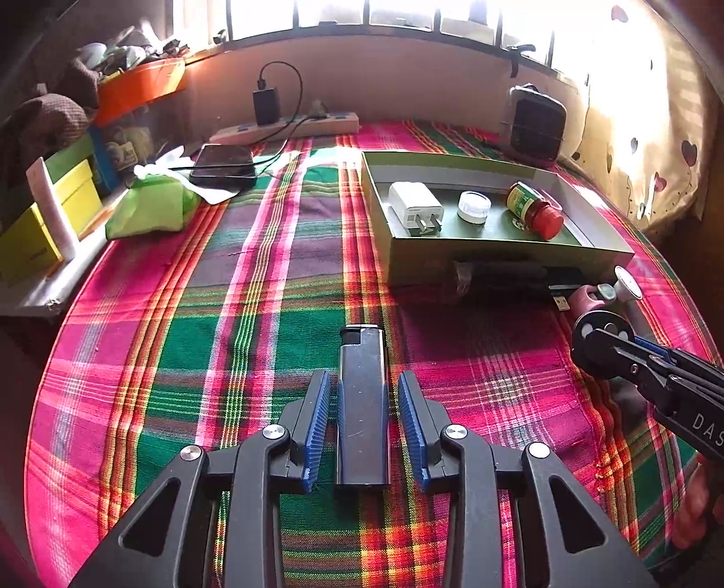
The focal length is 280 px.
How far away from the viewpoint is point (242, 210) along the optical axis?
0.23 meters

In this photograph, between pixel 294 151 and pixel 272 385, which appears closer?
pixel 272 385

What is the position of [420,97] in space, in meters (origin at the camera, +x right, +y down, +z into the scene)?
(0.122, -0.433, 0.446)

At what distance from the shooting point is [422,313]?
0.16m

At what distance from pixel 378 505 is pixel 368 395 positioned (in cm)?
4.8

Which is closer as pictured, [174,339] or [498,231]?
[174,339]

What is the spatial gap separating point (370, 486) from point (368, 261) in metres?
0.14

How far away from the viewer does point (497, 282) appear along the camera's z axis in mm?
139

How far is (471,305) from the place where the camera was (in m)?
0.16

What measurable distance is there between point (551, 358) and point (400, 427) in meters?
0.10

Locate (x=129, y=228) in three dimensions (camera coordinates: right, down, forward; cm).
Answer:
(-21.9, -7.5, 18.8)

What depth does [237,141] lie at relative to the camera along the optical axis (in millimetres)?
368

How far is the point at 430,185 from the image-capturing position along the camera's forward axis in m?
0.26

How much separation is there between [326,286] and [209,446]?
0.11 metres

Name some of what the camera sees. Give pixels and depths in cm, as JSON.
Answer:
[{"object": "plaid tabletop", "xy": [253, 316], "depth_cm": 15.4}]

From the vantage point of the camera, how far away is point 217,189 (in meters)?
0.24

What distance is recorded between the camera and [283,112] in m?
0.45

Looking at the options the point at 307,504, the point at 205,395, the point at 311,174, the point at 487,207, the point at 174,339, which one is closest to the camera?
the point at 307,504
